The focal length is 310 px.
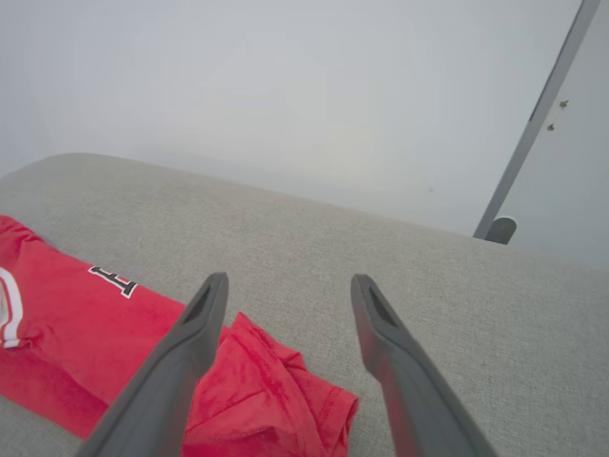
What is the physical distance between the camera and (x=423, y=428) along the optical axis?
0.196 ft

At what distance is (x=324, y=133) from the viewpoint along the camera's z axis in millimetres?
614

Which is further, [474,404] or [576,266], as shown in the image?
[576,266]

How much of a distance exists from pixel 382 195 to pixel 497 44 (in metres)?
0.290

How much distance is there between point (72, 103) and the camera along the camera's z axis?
31.73 inches

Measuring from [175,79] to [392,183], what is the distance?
19.53 inches

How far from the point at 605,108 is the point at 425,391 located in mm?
646

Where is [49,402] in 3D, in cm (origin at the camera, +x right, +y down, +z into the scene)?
(-19.9, 13.6, 21.7)

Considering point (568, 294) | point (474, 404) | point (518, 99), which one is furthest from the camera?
point (518, 99)

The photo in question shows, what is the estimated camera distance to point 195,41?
0.598 meters

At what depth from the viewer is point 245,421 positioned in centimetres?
18.3

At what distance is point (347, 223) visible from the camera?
0.428 meters

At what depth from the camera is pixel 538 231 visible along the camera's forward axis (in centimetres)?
63.6

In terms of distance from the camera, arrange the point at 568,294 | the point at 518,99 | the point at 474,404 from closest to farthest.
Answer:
the point at 474,404, the point at 568,294, the point at 518,99

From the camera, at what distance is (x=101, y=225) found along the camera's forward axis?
395 mm

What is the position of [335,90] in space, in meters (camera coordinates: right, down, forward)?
(0.052, -0.238, 0.563)

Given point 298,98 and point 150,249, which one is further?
point 298,98

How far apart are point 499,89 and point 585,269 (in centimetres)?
27.6

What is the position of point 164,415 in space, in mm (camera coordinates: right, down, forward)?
(-28, 37, 58)

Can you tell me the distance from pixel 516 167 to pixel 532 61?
0.174 meters

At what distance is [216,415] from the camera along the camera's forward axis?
0.189 meters

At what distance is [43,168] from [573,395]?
0.812 m

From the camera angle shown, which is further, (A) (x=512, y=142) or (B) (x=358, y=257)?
(A) (x=512, y=142)
